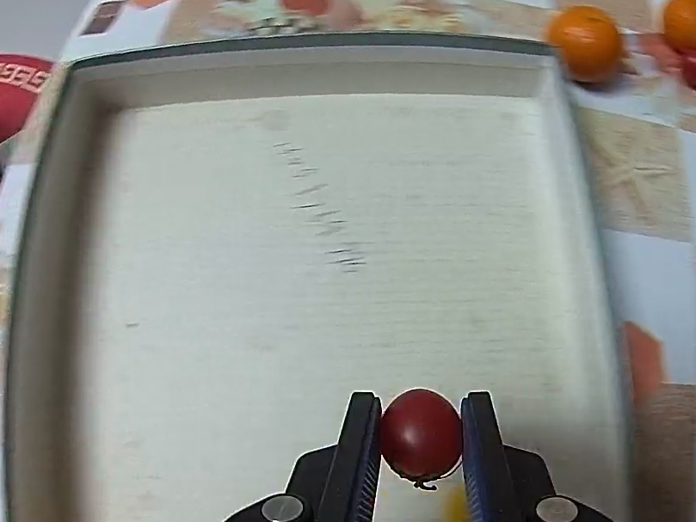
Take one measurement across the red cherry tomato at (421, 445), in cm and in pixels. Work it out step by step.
Physical size ≈ 2.3 cm
Opposite edges: (421, 388), (421, 487)
Apparent size = 487 − 388 = 99 px
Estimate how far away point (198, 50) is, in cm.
18.6
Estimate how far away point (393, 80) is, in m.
0.215
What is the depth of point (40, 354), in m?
0.159
